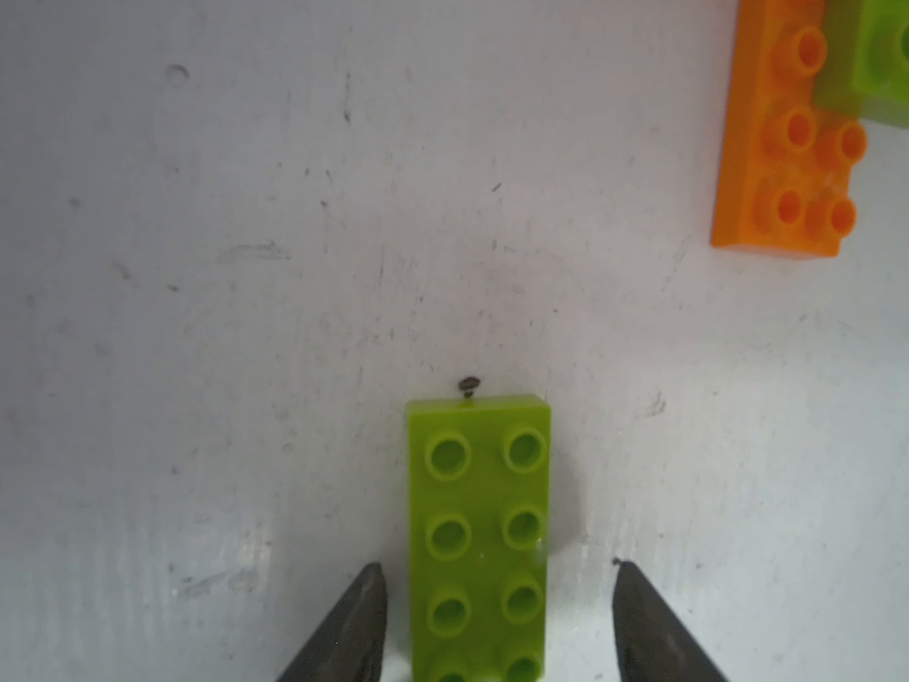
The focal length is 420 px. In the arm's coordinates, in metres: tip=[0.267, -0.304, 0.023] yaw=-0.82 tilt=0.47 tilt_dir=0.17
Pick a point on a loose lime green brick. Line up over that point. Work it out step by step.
Loose lime green brick: at (477, 537)
Going straight down, the gripper lands at: (473, 568)
Offset right in the image ≈ -0.001 m
Offset up in the image ≈ 0.011 m
Image right, in the arm's axes = (cos(yaw), sin(yaw)) = (cos(-0.82), sin(-0.82)) = (0.682, -0.731)
Image up, in the arm's axes = (-sin(yaw), cos(yaw)) = (0.731, 0.682)
Move = offset right × image right + offset up × image up = -0.001 × (0.682, -0.731) + 0.011 × (0.731, 0.682) = (0.007, 0.008) m
Goal = tip + move = (0.267, -0.304) + (0.007, 0.008) = (0.274, -0.296) m
Length of the move = √(0.007² + 0.008²) = 0.011 m
Lined up before the move (within 0.02 m)? 0.011 < 0.02, so yes
